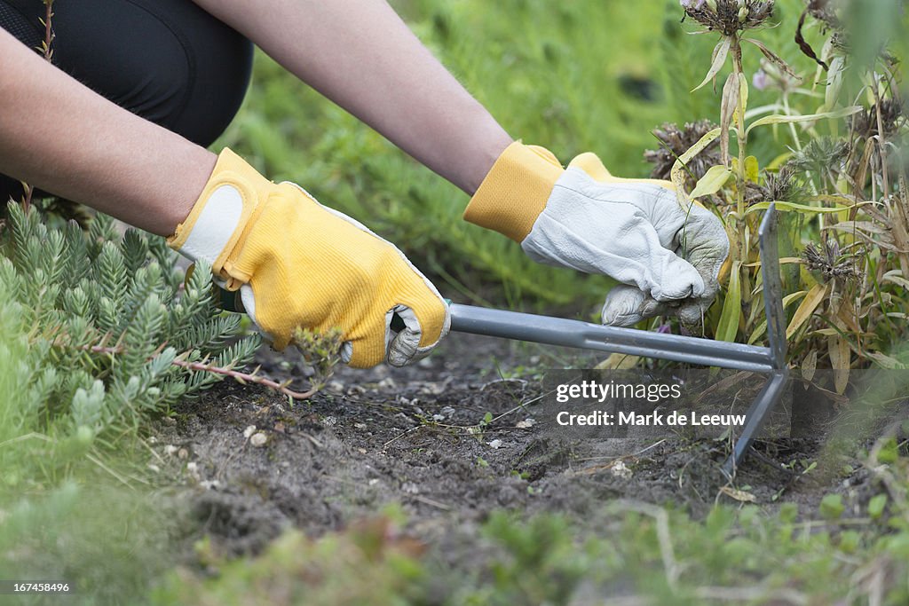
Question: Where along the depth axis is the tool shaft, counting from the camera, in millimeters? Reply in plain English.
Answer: It's 848mm away.

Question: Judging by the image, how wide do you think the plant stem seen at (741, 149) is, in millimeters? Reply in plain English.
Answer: roughly 5mm

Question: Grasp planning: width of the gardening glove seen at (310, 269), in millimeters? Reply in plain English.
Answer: My estimate is 94mm.

